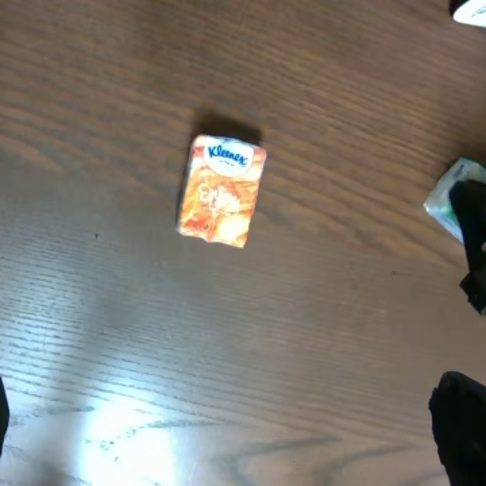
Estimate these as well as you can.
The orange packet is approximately 0.053 m in width.
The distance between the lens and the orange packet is 0.311 m.
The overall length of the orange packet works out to 0.075 m.
